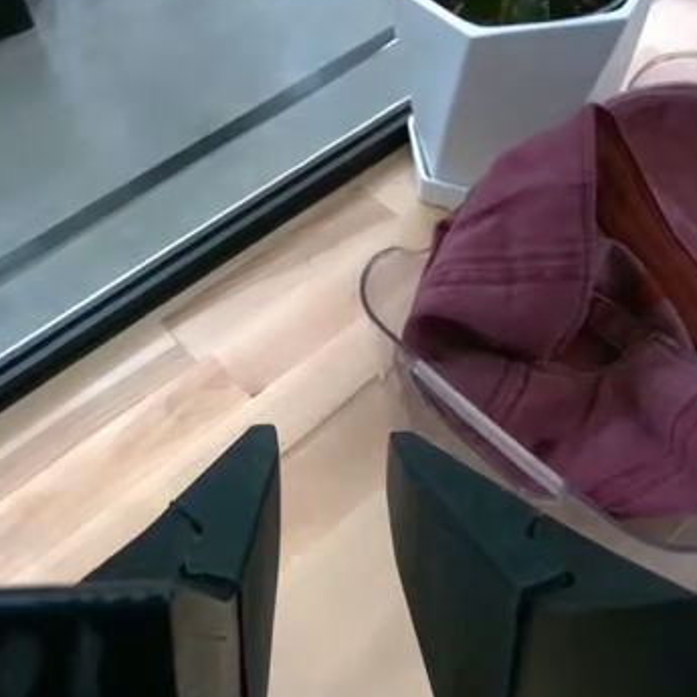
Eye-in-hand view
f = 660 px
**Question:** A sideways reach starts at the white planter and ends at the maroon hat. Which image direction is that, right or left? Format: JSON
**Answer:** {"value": "right"}

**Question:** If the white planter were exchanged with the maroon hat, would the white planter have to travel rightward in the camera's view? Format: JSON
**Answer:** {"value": "yes"}

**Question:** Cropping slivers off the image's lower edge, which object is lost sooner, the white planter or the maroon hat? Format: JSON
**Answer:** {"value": "the maroon hat"}

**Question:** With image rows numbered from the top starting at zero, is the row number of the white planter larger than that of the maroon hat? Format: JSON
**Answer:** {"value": "no"}

